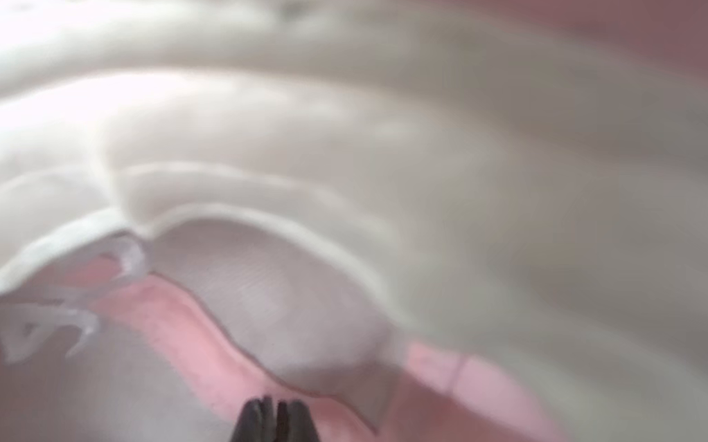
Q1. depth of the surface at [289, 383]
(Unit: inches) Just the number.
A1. 4.2

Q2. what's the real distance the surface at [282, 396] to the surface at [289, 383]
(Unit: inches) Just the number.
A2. 0.1

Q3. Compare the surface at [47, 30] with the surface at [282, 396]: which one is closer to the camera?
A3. surface at [47, 30]

